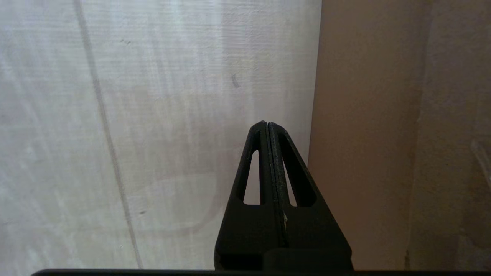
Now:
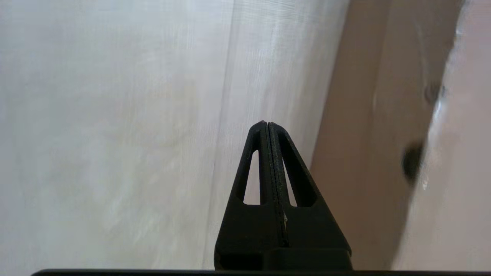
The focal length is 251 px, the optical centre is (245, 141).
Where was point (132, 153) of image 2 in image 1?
out of view
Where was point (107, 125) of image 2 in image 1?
out of view
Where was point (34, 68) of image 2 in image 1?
out of view
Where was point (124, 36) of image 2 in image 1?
out of view
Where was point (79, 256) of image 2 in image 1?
out of view
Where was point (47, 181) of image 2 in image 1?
out of view
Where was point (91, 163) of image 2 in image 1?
out of view
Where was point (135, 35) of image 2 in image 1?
out of view
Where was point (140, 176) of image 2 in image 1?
out of view
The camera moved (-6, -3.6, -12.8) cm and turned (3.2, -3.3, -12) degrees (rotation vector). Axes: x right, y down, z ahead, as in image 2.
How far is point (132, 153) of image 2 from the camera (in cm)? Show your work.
In image 1: out of view, so can't triangulate
Depth ≈ 31.8 cm
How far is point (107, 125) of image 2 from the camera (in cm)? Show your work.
In image 1: out of view, so can't triangulate
Depth ≈ 30.4 cm
